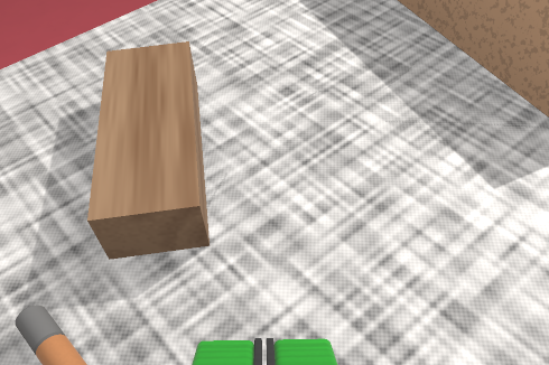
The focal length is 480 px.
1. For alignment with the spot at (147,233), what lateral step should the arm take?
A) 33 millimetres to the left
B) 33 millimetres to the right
A) 33 millimetres to the left
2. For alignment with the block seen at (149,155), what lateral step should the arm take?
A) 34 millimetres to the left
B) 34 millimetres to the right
A) 34 millimetres to the left
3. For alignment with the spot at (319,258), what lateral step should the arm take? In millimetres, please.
17 millimetres to the right
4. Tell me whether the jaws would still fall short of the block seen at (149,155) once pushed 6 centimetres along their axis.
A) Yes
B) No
B) No
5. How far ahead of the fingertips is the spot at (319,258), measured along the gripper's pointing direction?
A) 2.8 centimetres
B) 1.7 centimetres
A) 2.8 centimetres
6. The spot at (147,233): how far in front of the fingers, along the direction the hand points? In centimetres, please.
2.7 centimetres
